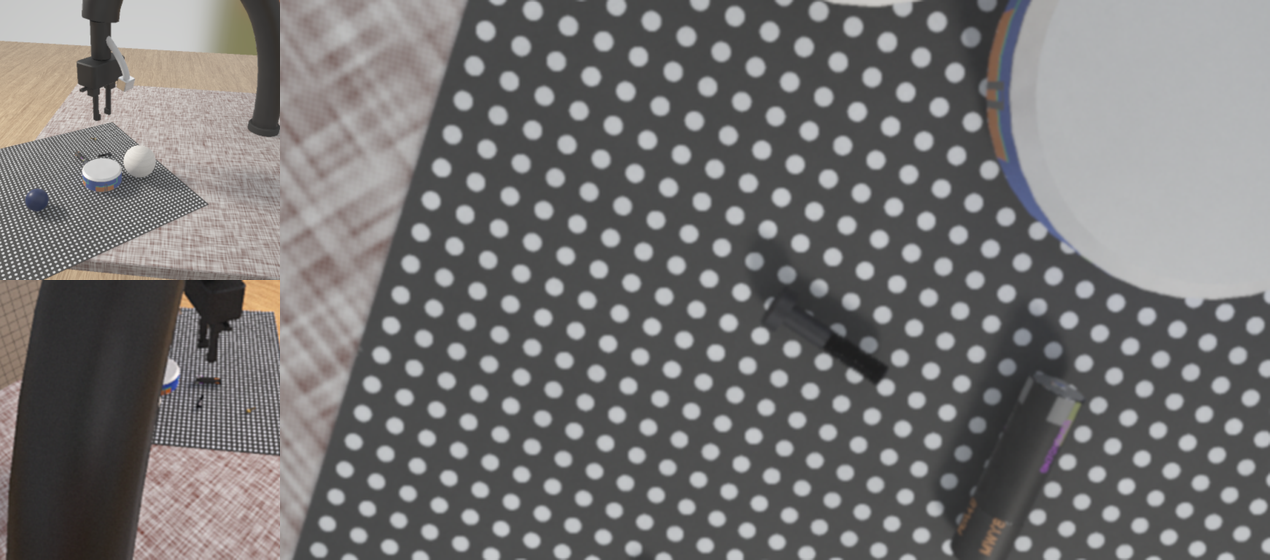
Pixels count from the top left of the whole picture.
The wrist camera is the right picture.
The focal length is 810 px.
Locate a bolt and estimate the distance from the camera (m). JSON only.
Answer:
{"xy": [821, 335], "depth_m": 0.193}

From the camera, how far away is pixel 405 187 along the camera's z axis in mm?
202

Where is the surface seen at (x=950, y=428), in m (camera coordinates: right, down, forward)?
(0.045, 0.038, 0.205)

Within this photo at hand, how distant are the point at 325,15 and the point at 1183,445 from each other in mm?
231

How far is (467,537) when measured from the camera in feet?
0.73

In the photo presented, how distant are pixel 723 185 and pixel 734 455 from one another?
0.07 m

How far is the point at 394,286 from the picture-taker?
20.7cm

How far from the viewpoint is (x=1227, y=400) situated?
0.20 m

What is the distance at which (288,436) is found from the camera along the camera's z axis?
0.725 feet

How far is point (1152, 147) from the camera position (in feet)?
0.49

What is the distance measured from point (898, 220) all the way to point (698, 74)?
0.189ft

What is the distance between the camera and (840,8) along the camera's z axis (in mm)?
183

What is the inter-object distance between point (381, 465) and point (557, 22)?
0.12m

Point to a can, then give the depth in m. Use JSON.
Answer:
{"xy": [1221, 86], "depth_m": 0.147}

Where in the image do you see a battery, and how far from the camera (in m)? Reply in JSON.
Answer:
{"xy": [1015, 473], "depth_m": 0.192}

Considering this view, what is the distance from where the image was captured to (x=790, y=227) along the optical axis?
0.642 ft

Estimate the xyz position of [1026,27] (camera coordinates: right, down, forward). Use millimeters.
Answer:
(48, -48, 151)
